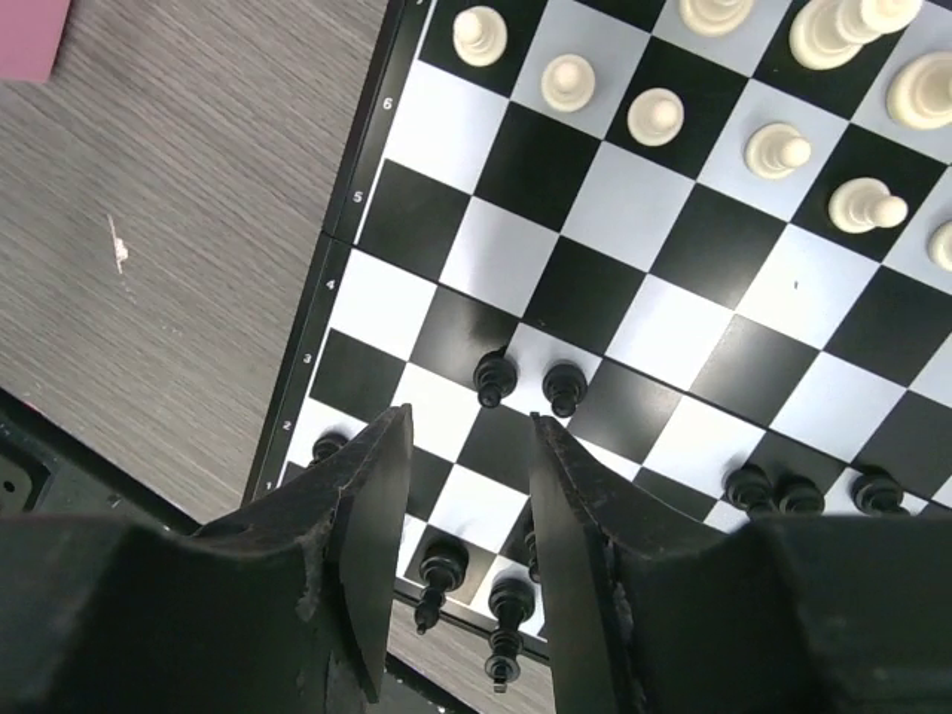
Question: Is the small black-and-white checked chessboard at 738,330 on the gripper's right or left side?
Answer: Right.

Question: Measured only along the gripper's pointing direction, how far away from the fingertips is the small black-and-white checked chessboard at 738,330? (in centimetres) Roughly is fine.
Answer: 5 cm or so.

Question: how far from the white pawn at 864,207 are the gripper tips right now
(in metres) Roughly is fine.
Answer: I'd put it at 0.13 m.

